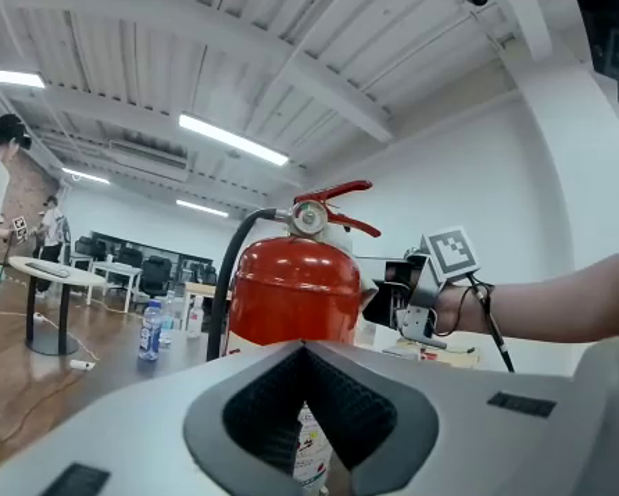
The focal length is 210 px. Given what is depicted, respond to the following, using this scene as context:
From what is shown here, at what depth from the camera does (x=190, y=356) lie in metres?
0.728

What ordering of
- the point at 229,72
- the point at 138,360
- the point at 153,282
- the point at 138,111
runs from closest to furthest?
the point at 138,360 → the point at 229,72 → the point at 138,111 → the point at 153,282

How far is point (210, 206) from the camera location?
4.998 meters

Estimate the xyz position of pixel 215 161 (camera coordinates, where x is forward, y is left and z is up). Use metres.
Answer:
(3.625, 1.803, 1.646)

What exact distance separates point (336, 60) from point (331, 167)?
166.6 centimetres

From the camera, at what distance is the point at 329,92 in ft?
5.198

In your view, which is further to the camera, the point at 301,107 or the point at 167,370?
the point at 301,107

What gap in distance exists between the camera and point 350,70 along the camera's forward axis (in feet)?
5.289

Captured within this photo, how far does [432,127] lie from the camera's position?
1.738 meters

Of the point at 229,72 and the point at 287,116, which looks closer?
the point at 229,72

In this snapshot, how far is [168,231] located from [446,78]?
19.484 ft

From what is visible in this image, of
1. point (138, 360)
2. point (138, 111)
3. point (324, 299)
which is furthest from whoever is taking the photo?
point (138, 111)

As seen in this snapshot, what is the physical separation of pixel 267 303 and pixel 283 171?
11.704 ft

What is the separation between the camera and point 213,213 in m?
5.044

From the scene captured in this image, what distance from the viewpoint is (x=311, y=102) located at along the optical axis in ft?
6.830

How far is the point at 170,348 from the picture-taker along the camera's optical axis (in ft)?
2.436

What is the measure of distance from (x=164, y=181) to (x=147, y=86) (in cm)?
288.7

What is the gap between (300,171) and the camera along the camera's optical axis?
3.602m

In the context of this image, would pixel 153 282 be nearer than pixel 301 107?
No

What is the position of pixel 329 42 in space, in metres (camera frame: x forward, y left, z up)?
(1.357, -0.183, 1.795)

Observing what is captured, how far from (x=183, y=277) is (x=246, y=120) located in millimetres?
4388

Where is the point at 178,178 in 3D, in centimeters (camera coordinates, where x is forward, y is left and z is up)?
(361.1, 260.3, 135.6)

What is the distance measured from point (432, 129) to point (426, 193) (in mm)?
675
